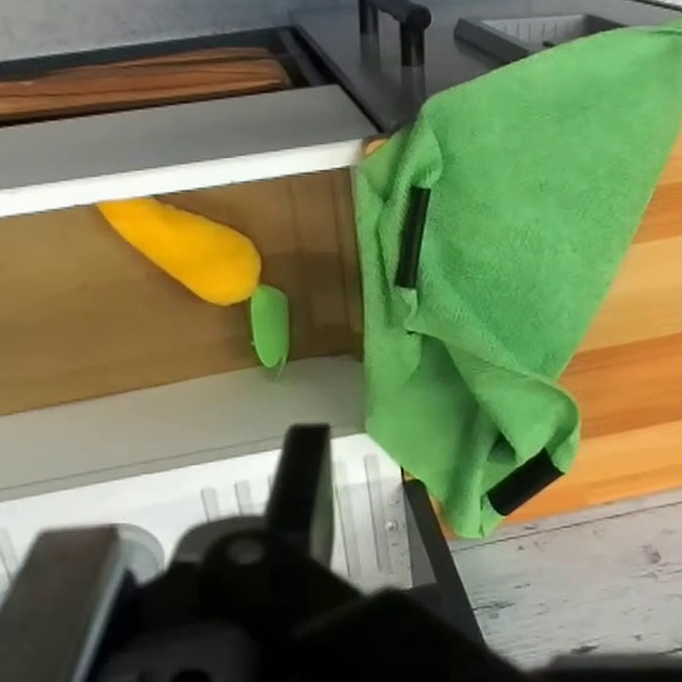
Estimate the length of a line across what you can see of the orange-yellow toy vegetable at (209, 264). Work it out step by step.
True size ≈ 4.4 cm
Edges: (187, 289), (239, 232)
Size in pixels = √((239 - 187)² + (289 - 232)²) = 77 px
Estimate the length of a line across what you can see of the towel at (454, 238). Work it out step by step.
True size ≈ 14.1 cm
Edges: (355, 206), (609, 290)
Size in pixels = √((609 - 355)² + (290 - 206)²) = 268 px
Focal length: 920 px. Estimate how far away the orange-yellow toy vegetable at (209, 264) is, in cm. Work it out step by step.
Depth = focal length · true size / size in pixels = 920 · 4.4 / 77 = 52.6 cm
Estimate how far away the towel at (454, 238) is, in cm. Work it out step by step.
Depth = focal length · true size / size in pixels = 920 · 14.1 / 268 = 48.4 cm
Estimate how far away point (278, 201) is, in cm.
53.9
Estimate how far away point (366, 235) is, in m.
0.460
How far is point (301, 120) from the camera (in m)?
0.509
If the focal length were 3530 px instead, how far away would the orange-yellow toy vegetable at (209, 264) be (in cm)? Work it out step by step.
Depth = focal length · true size / size in pixels = 3530 · 4.4 / 77 = 201.7 cm
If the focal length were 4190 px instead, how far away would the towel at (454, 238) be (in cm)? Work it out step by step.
Depth = focal length · true size / size in pixels = 4190 · 14.1 / 268 = 220.4 cm
